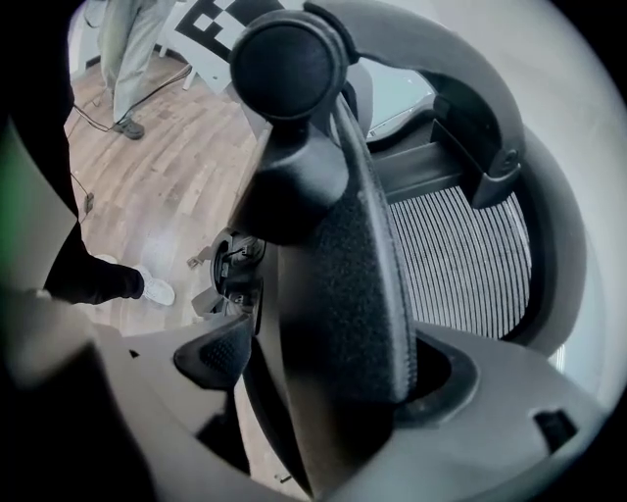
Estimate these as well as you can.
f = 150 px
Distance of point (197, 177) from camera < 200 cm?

Yes.

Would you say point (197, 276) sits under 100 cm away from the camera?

Yes.

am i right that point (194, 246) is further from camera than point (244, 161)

No.

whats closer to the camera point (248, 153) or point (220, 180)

point (220, 180)

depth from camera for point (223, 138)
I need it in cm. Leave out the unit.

99.7

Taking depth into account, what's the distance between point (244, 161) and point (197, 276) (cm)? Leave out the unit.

102.0

